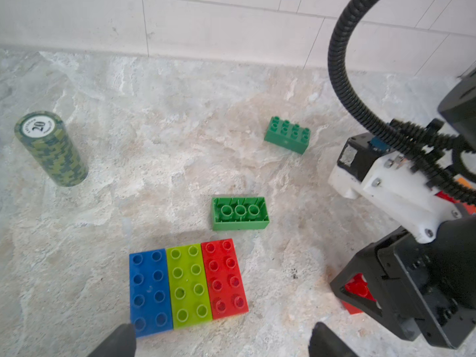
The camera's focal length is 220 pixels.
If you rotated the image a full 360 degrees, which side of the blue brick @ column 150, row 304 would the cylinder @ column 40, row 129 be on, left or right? left
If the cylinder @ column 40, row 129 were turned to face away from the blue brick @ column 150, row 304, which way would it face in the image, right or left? left
